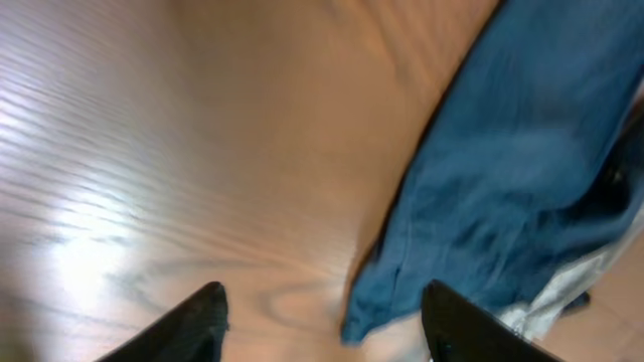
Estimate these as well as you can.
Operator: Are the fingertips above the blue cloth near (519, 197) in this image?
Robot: No.
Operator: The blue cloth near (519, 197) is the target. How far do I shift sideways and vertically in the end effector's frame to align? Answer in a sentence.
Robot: Shift 243 millimeters to the right and 123 millimeters down.
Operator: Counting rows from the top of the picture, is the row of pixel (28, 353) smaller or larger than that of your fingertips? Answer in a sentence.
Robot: The row number is larger for pixel (28, 353).
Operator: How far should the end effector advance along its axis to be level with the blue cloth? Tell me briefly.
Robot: 284 millimeters from the fingertips.
